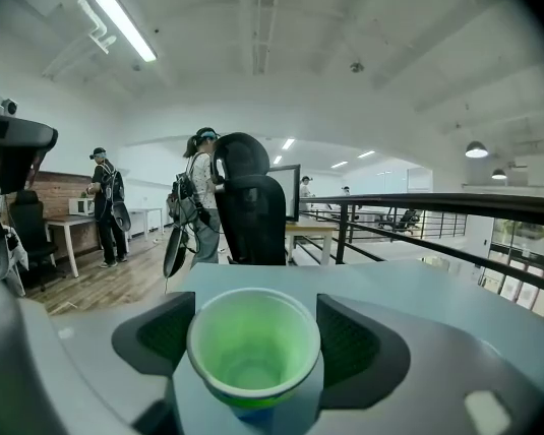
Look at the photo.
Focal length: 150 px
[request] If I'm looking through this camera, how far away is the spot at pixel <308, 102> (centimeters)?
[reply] Around 265.3 cm.
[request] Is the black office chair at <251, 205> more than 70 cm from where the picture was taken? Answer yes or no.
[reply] no
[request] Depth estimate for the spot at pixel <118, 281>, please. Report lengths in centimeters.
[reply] Depth: 119.9 cm.
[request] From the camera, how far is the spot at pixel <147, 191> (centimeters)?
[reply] Looks like 347.5 cm.
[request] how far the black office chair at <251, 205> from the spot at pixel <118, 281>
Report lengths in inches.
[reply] Approximately 78.9 in.
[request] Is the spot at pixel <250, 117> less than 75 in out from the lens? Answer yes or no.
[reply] no
